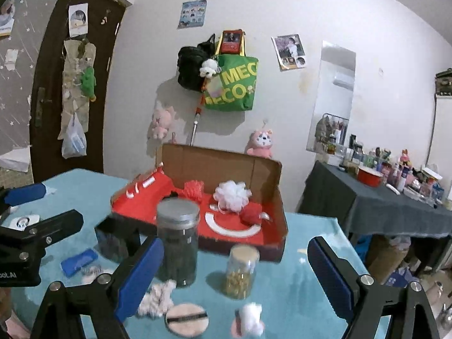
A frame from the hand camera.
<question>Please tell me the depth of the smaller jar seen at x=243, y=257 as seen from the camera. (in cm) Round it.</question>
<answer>The depth is 24 cm.</answer>
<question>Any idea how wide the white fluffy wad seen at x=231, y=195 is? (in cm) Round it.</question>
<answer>My estimate is 9 cm.</answer>
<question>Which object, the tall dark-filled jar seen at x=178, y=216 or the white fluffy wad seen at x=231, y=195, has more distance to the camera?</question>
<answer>I think the white fluffy wad.</answer>
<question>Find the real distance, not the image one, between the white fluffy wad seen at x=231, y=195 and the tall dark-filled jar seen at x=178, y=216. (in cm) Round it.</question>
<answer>Approximately 28 cm.</answer>
